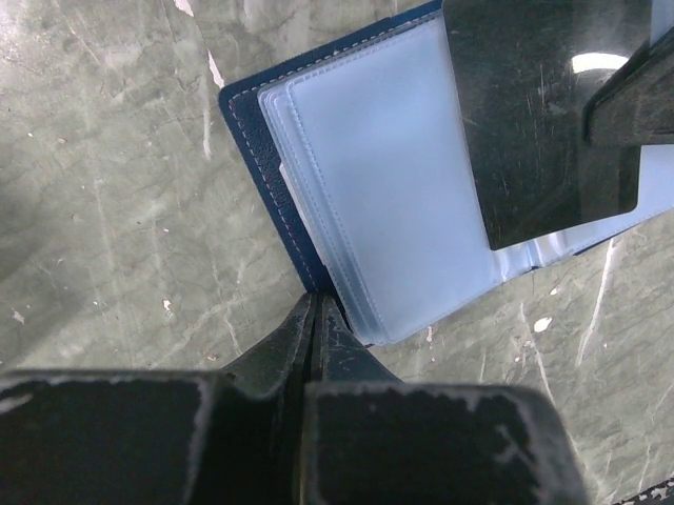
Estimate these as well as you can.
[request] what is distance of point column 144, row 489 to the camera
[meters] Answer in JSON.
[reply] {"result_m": 0.029}
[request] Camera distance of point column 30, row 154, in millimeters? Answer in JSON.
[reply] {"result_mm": 121}
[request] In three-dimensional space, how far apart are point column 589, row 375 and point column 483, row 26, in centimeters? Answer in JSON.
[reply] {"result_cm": 16.2}
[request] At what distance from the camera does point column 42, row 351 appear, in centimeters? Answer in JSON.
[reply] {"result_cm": 14.0}
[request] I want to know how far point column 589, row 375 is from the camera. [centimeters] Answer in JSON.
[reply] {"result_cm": 19.2}
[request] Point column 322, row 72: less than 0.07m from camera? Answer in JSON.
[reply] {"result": false}
